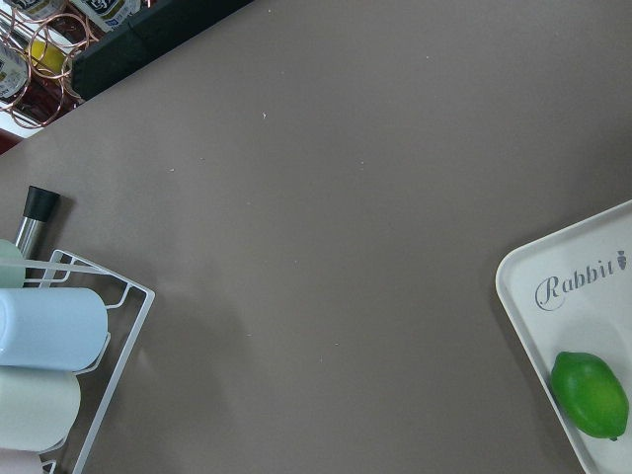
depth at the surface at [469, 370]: 42.0 centimeters.
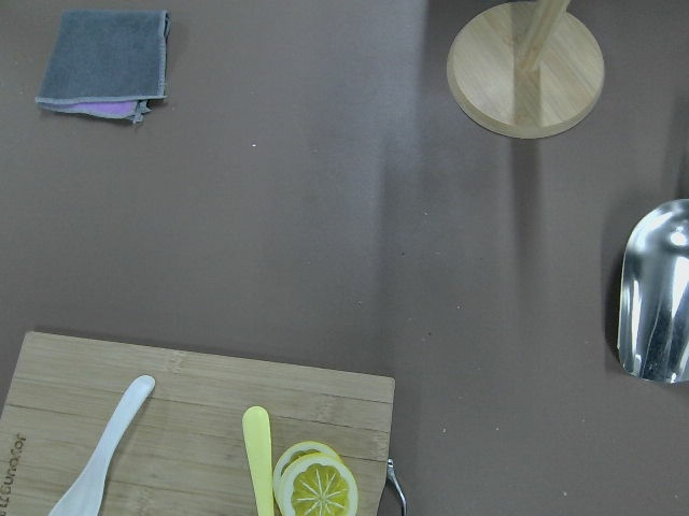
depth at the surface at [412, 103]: 49.5 centimeters.
